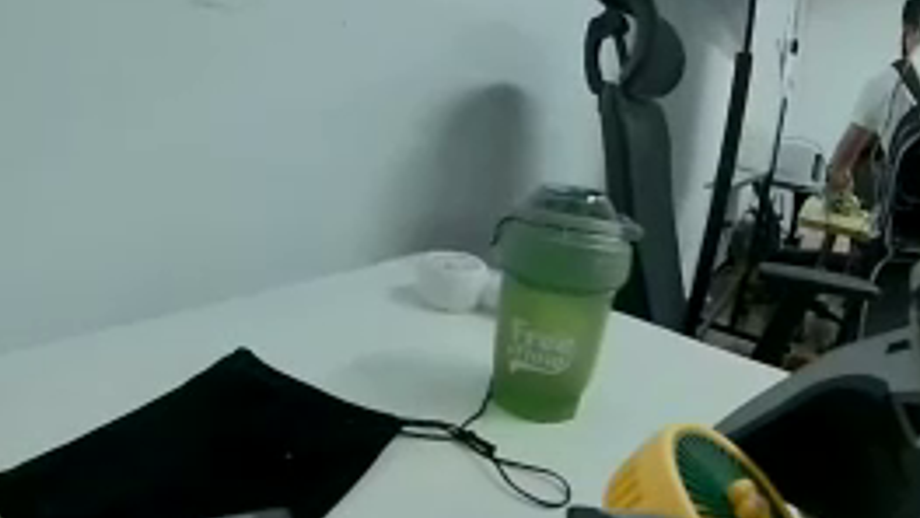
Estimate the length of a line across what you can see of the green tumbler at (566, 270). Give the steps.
Real size ~ 15.4 cm
Opposite edges: (563, 418), (569, 187)
Apparent size = sqrt((569 - 563)**2 + (418 - 187)**2) = 231 px
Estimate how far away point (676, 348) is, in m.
0.472
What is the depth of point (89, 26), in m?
0.386
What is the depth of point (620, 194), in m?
0.571
